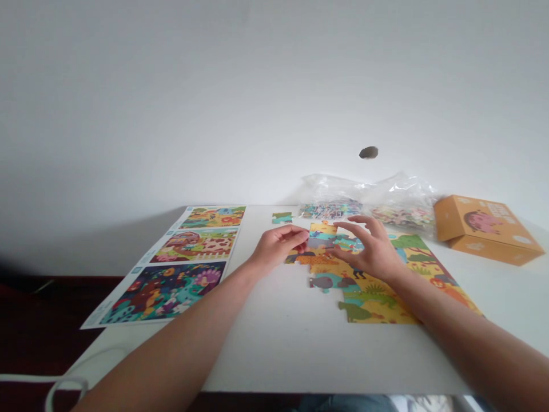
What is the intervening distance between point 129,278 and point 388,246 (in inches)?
18.34

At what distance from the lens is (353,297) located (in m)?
0.278

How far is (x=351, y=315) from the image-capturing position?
0.837ft

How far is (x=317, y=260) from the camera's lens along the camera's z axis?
0.354m

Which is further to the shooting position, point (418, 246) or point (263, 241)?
point (418, 246)

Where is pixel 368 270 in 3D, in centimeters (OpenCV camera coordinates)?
(14.4, 13.2, 25.8)

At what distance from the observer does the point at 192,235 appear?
1.527 ft

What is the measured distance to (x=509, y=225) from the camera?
30.0cm

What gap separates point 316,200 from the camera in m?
0.491

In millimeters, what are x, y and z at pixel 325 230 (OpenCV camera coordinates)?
(91, 58, 305)

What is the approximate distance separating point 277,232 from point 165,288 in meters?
0.233

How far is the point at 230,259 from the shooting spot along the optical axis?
0.386 meters

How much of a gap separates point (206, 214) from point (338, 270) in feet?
1.326

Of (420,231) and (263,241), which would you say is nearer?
(263,241)

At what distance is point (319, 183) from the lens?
468mm

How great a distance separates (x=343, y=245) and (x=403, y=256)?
0.402 ft

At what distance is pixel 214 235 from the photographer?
459 millimetres

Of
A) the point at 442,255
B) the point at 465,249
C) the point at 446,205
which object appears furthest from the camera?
the point at 446,205

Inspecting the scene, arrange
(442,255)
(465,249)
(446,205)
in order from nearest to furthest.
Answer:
1. (465,249)
2. (442,255)
3. (446,205)

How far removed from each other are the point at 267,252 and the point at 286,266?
86 mm

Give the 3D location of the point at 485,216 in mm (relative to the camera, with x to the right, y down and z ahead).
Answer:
(479, 32, 332)

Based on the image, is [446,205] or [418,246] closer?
[418,246]

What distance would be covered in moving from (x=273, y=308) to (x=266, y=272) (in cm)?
7.4
